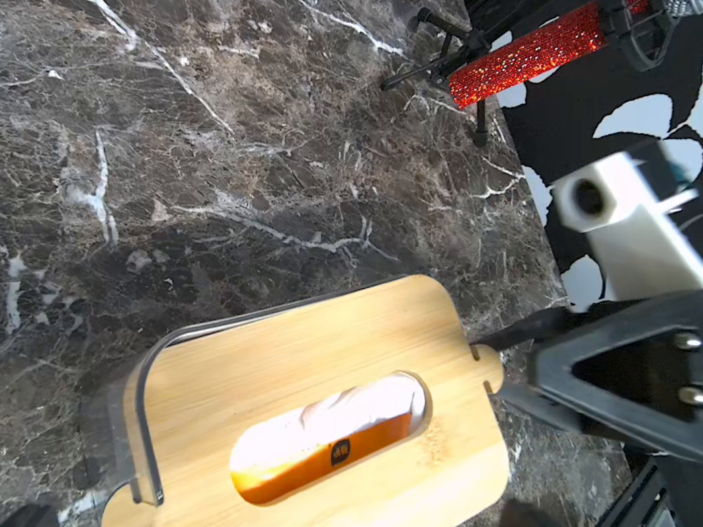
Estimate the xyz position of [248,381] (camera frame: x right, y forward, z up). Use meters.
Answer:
(-0.044, 0.182, -0.047)

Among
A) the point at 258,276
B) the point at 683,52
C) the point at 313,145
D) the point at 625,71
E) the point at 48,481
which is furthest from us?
the point at 625,71

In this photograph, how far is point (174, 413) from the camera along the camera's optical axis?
16.5 cm

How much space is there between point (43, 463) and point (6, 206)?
12.8 centimetres

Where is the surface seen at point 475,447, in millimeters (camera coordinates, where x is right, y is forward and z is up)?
(60, 237, -88)

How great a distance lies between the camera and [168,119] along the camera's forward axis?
30.6 cm

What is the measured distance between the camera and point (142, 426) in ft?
0.499

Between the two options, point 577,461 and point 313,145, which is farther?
point 577,461

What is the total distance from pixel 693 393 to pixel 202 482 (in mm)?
203

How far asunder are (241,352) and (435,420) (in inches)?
4.12

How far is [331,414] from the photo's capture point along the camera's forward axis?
20.2cm

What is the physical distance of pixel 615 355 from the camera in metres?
0.242

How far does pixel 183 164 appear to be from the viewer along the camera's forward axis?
0.304 m

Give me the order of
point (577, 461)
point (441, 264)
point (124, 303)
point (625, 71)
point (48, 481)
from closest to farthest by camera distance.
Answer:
point (48, 481) < point (124, 303) < point (441, 264) < point (577, 461) < point (625, 71)

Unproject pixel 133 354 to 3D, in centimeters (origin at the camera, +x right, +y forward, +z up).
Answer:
(-12.8, 24.2, -5.0)

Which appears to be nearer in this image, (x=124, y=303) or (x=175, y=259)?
(x=124, y=303)

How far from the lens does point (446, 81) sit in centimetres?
63.7

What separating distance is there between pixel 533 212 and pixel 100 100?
1.987ft

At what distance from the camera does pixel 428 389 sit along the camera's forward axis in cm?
23.1

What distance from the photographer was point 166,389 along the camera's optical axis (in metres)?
0.165

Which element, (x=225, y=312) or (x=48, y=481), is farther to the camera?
(x=225, y=312)

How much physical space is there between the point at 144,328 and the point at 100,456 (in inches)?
2.74

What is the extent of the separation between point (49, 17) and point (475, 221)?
1.558 feet
